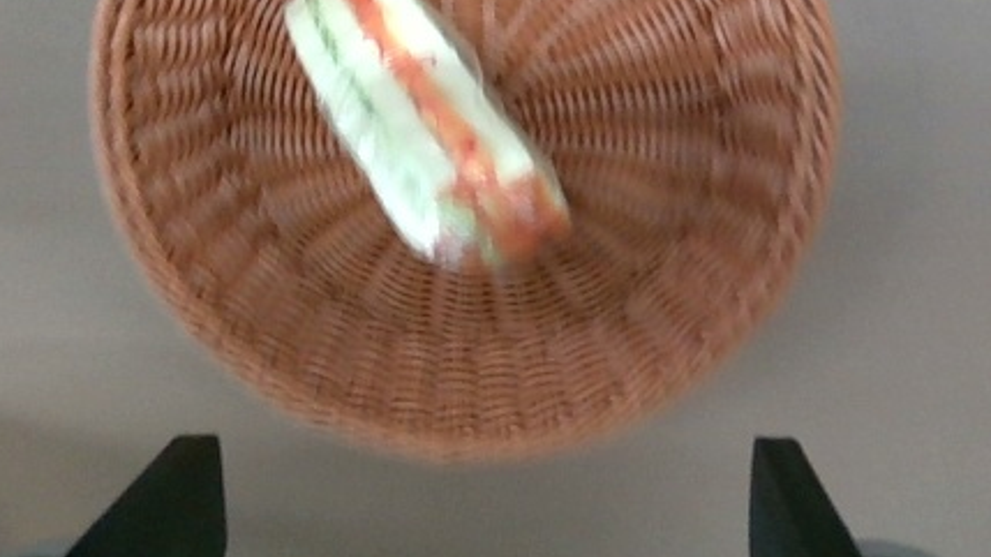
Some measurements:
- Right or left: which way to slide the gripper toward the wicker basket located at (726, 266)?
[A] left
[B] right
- B
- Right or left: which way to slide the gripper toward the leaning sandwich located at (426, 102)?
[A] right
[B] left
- B
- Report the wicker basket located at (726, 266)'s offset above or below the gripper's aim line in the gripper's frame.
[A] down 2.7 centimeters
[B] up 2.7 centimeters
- A
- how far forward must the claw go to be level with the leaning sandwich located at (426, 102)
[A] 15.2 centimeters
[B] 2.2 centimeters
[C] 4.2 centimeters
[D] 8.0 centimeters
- A
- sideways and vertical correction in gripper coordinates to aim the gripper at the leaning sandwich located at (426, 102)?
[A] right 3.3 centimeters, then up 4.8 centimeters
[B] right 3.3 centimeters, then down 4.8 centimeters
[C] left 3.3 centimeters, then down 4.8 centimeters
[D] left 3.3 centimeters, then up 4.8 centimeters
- D
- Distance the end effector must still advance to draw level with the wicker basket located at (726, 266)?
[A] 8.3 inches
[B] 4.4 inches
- A
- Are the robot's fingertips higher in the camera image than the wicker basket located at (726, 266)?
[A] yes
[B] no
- B
